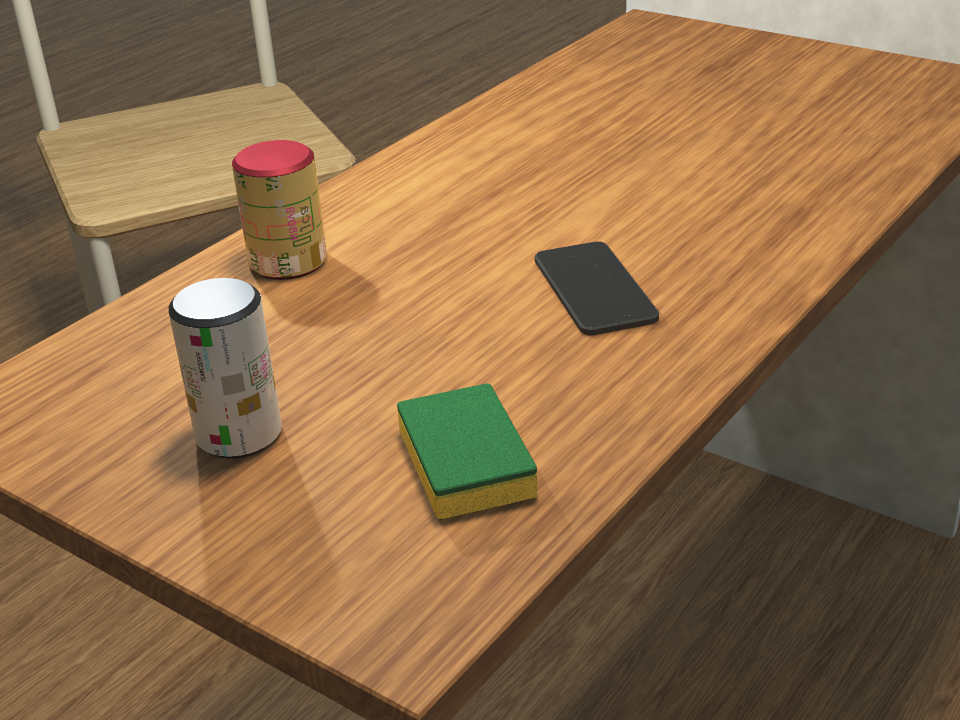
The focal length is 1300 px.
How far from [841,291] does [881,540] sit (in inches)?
33.34

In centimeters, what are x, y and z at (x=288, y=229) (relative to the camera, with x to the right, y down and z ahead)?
(-17.2, -11.7, 117.2)

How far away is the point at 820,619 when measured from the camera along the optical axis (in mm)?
1779

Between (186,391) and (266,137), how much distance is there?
121.8 cm

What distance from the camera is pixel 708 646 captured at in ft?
5.73

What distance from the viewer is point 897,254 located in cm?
173.7

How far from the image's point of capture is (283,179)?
1146 millimetres

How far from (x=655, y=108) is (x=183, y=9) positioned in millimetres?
3044

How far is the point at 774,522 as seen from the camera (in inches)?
76.84

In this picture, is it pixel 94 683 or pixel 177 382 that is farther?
pixel 94 683

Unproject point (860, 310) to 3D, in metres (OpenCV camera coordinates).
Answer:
(0.529, -0.069, 1.811)

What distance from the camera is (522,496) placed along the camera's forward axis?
912 mm

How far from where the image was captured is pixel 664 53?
164.8 cm

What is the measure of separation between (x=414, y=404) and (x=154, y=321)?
0.30 metres

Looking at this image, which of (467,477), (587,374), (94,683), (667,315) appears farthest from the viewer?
(94,683)

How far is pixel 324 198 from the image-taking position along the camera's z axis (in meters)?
1.34

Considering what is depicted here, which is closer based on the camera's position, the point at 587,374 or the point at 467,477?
the point at 467,477
